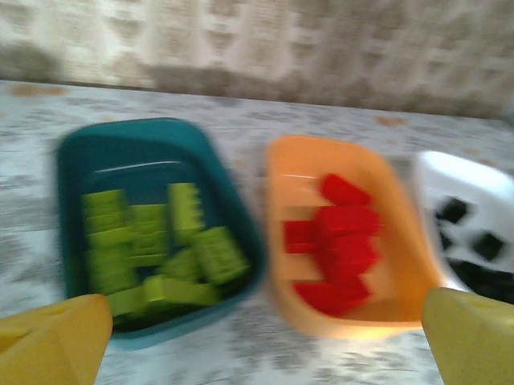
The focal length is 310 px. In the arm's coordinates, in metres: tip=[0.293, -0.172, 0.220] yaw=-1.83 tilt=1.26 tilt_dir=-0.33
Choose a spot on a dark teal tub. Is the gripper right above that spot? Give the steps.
Dark teal tub: at (121, 152)
Spot straight below the gripper: below the image
Gap right in the image ~ -0.136 m
Gap up in the image ~ 0.258 m
Image right, in the arm's axes = (cos(yaw), sin(yaw)) = (cos(-1.83), sin(-1.83)) = (-0.256, -0.967)
Image up, in the arm's axes = (-sin(yaw), cos(yaw)) = (0.967, -0.256)
Move = gap right * image right + gap up * image up = -0.136 * (-0.256, -0.967) + 0.258 * (0.967, -0.256) = (0.284, 0.065) m
Goal = tip + move = (0.293, -0.172) + (0.284, 0.065) = (0.577, -0.107) m
Length of the move = sqrt(0.284**2 + 0.065**2) = 0.291 m
Lined up (within 0.02 m)? 0.291 >= 0.02, so no
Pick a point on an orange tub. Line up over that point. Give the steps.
Orange tub: at (289, 168)
Spot straight below the gripper: below the image
Gap right in the image ~ 0.077 m
Gap up in the image ~ 0.288 m
Image right, in the arm's axes = (cos(yaw), sin(yaw)) = (cos(-1.83), sin(-1.83)) = (-0.256, -0.967)
Image up, in the arm's axes = (-sin(yaw), cos(yaw)) = (0.967, -0.256)
Move = gap right * image right + gap up * image up = 0.077 * (-0.256, -0.967) + 0.288 * (0.967, -0.256) = (0.259, -0.148) m
Goal = tip + move = (0.293, -0.172) + (0.259, -0.148) = (0.552, -0.320) m
Length of the move = sqrt(0.259**2 + (-0.148)**2) = 0.298 m
Lined up already (within 0.02 m)? 0.298 >= 0.02, so no
